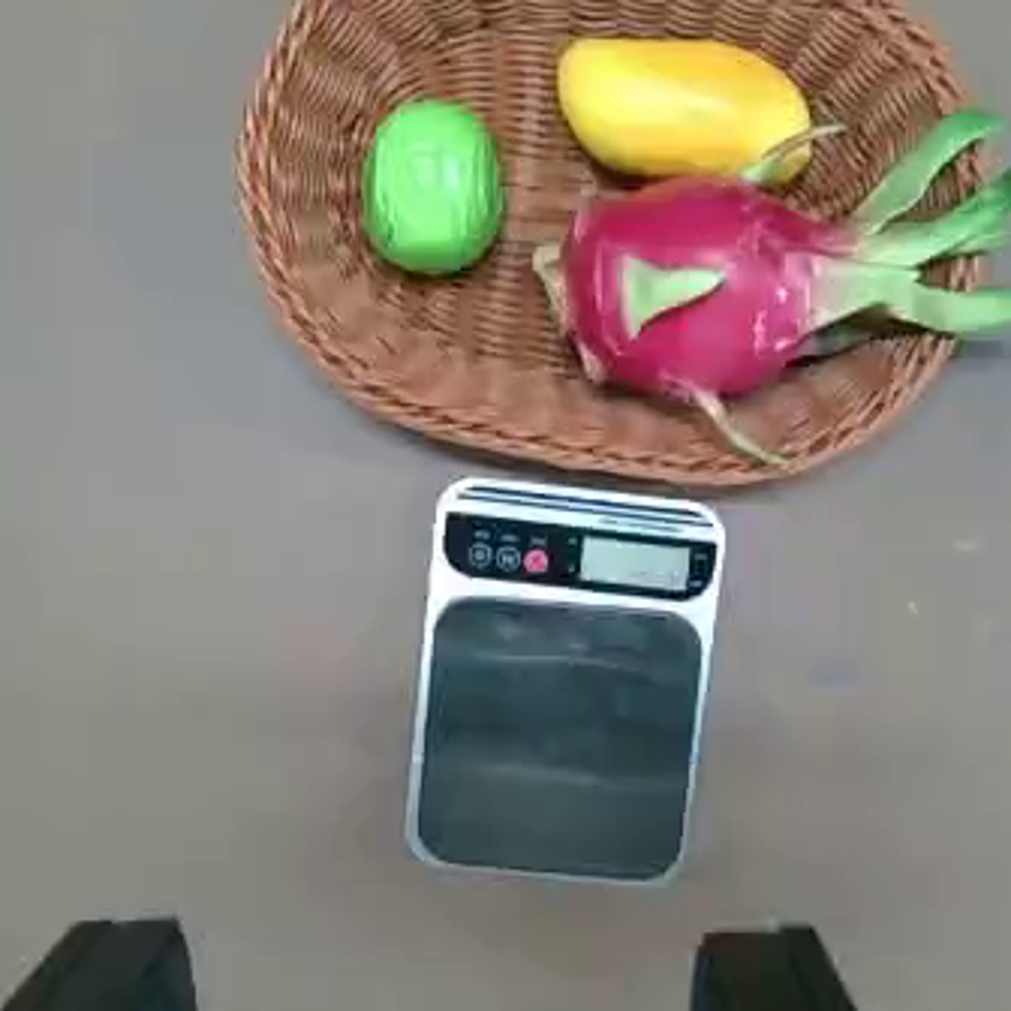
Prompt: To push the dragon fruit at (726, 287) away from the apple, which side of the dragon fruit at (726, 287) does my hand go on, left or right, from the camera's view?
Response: Left.

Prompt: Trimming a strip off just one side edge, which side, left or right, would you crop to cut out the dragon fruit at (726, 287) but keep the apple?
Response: Right.

